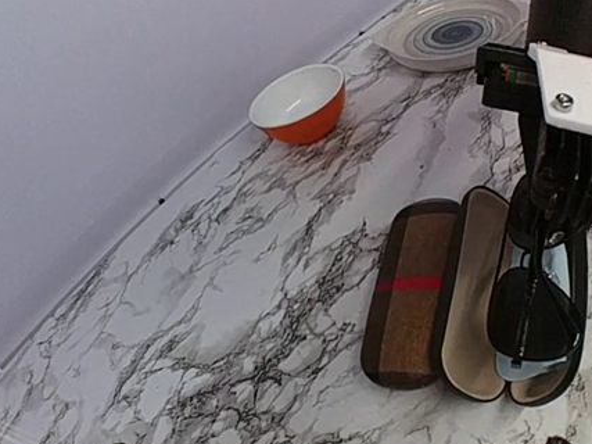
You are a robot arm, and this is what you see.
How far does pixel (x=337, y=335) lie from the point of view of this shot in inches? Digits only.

14

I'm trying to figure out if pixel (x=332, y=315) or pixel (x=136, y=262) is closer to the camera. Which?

pixel (x=332, y=315)

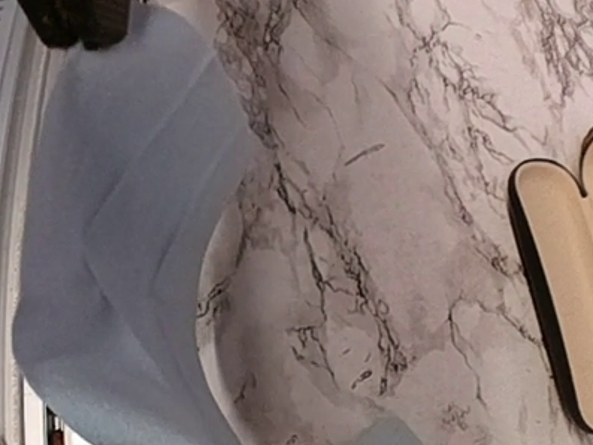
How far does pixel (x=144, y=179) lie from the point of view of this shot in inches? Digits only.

4

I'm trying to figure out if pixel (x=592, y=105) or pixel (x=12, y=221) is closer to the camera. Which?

pixel (x=12, y=221)

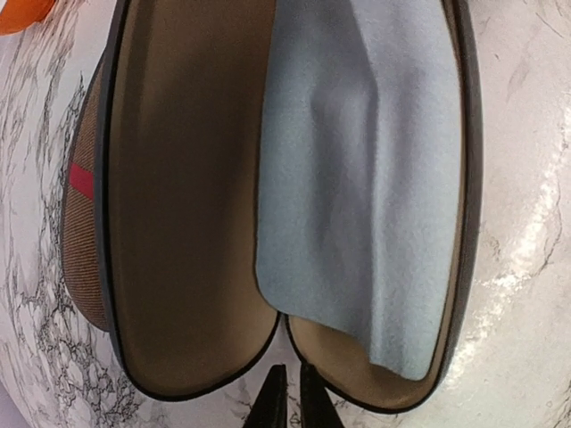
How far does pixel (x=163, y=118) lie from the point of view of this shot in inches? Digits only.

3

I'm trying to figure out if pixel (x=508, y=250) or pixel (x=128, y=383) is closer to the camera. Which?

pixel (x=508, y=250)

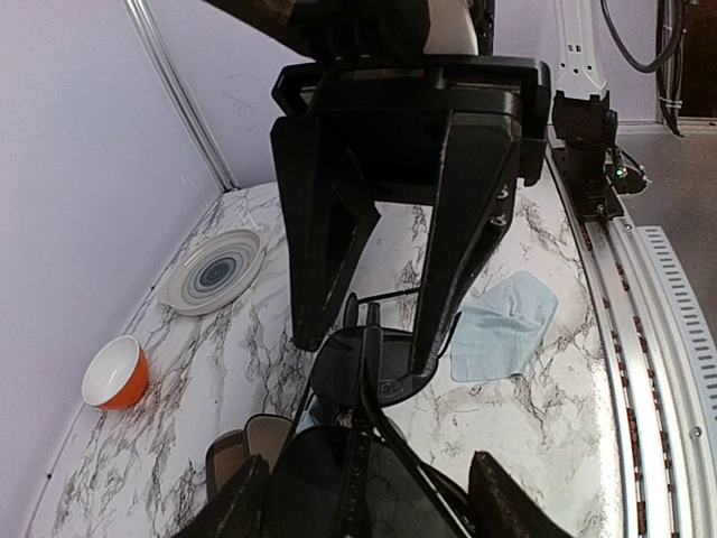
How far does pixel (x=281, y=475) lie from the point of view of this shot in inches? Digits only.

4

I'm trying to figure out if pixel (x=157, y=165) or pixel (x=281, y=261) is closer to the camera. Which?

pixel (x=281, y=261)

